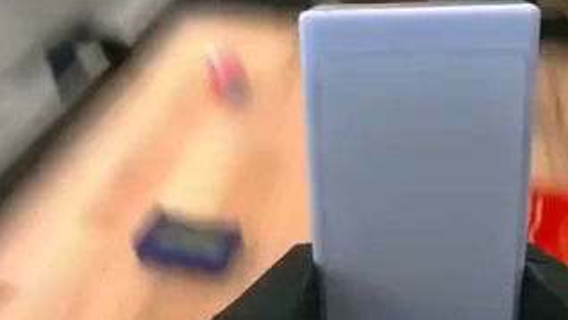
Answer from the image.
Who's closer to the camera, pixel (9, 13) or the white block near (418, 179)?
I'd say the white block near (418, 179).
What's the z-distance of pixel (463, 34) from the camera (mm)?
About 80 mm from the camera.
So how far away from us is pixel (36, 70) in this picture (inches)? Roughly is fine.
Maybe 85 in.
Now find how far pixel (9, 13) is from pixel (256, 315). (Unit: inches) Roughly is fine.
About 107 in apart.
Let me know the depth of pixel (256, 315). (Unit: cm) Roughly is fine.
Its depth is about 8 cm.
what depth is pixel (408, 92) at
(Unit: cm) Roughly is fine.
8 cm or so.
